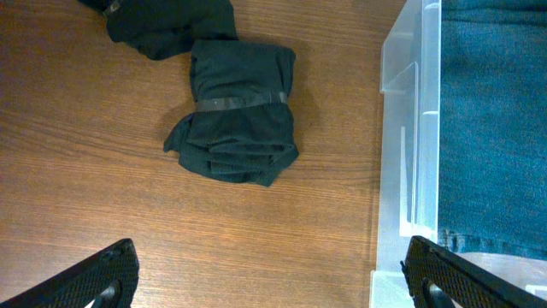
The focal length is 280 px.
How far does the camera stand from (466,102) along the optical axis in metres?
0.314

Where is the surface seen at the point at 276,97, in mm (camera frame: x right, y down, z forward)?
(2, -60, 292)

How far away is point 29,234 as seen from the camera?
1.029 ft

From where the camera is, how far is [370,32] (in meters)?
0.345

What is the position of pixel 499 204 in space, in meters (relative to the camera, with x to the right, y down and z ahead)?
(0.247, 0.054, 0.301)

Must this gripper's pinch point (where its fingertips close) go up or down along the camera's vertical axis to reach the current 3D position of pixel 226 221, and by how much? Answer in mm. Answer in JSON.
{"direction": "down", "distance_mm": 42}

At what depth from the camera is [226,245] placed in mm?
313

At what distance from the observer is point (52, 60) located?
33.9 cm

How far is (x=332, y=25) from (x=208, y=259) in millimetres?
318

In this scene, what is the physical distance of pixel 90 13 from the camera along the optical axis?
347 mm

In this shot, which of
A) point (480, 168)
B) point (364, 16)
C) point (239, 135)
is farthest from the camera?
point (364, 16)

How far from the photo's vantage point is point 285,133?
282 mm

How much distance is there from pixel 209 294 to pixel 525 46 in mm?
459

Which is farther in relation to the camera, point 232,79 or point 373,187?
point 373,187

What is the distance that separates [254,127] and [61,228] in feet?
0.824

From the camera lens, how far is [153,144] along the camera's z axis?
0.327m

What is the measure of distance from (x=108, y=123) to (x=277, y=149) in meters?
0.208

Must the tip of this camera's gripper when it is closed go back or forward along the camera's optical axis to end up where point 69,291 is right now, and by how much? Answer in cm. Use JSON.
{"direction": "back", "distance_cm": 3.1}

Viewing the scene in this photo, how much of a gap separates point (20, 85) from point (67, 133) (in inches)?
3.40

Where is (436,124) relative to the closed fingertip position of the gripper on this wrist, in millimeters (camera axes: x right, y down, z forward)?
(114, -55, 97)

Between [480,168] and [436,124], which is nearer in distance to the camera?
[436,124]

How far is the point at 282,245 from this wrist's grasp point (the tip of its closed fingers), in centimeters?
22.9

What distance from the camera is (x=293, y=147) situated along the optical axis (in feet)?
0.932

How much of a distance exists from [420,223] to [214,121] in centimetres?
21.0

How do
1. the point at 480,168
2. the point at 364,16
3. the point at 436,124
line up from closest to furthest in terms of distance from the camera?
1. the point at 436,124
2. the point at 480,168
3. the point at 364,16

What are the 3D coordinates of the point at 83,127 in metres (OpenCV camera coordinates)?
(-0.228, -0.032, 0.329)
